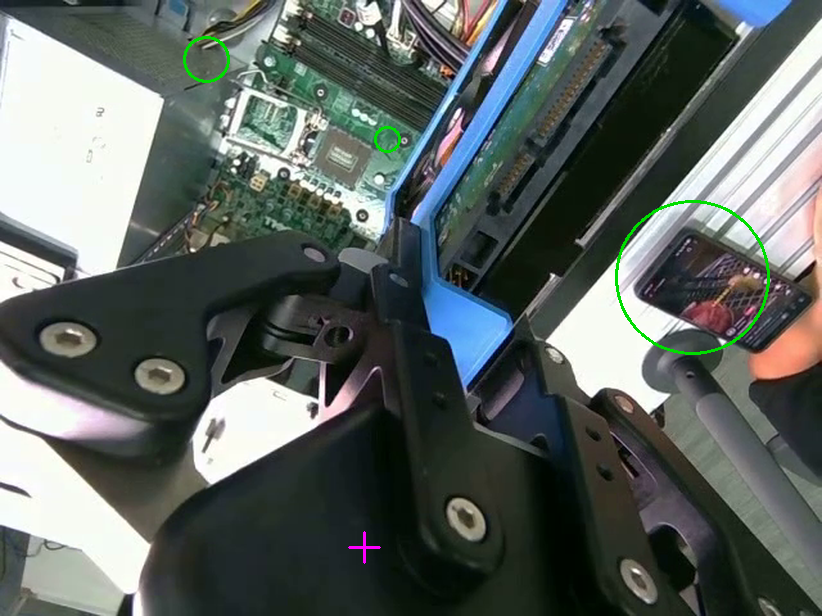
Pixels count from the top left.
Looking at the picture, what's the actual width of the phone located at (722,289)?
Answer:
around 3.2 in
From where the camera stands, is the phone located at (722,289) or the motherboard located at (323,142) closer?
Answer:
the motherboard
